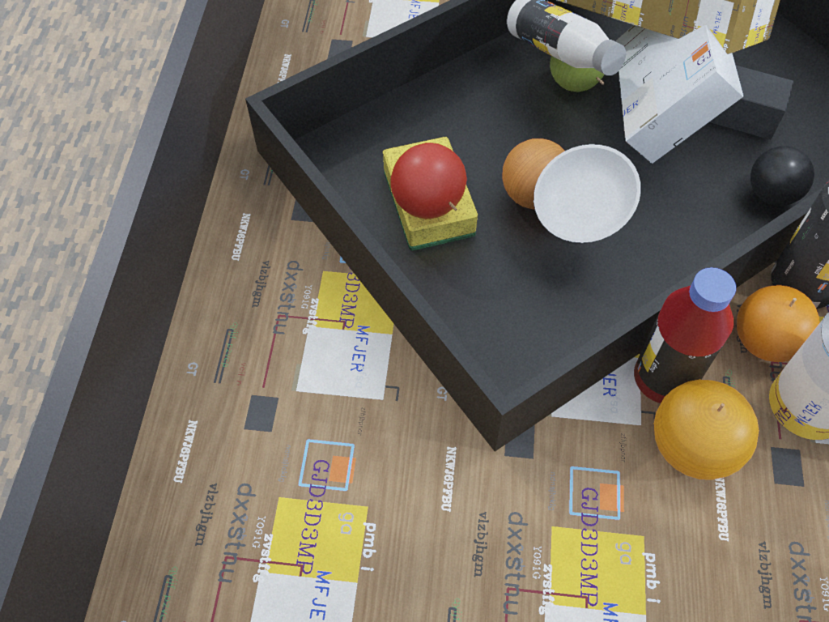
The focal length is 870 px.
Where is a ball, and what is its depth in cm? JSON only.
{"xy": [782, 176], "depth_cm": 81.5}
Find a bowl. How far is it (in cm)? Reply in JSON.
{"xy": [587, 193], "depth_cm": 79.4}
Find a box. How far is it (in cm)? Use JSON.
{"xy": [673, 87], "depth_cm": 80.2}
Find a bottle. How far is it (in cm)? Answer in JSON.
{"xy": [686, 334], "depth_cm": 66.1}
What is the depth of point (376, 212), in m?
0.854
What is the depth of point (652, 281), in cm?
81.3
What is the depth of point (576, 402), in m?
0.753
